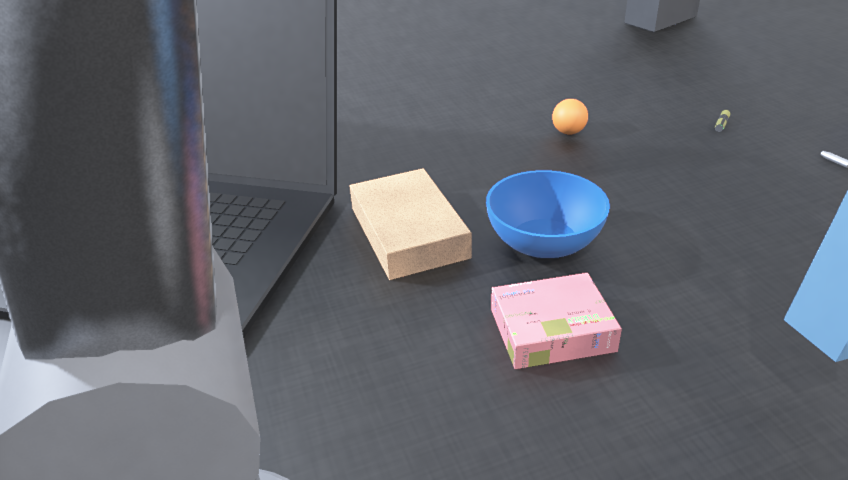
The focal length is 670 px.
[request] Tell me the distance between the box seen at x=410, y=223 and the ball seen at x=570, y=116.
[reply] Roughly 284 mm in a straight line.
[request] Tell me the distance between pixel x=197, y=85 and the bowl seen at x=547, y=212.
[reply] Roughly 505 mm in a straight line.
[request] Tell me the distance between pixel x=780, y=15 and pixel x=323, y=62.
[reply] Roughly 868 mm in a straight line.
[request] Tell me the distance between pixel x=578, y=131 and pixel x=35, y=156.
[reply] Roughly 705 mm in a straight line.
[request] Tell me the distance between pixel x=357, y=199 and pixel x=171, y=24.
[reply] Roughly 484 mm in a straight line.
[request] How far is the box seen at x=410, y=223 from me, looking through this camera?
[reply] 636 mm.
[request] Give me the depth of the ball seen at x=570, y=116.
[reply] Around 801 mm.
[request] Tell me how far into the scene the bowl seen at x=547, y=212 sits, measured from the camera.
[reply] It's roughly 678 mm from the lens.
